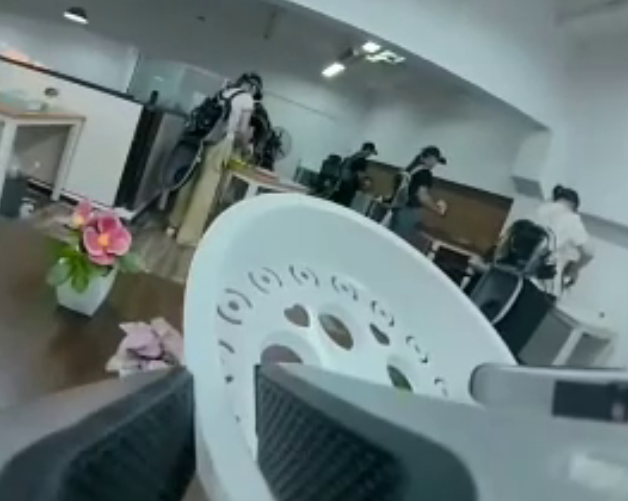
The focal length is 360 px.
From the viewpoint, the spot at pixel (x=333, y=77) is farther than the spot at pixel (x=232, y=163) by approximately 2.3 meters.
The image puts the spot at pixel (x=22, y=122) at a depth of 1.4 meters.
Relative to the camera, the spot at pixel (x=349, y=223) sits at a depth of 0.2 meters.
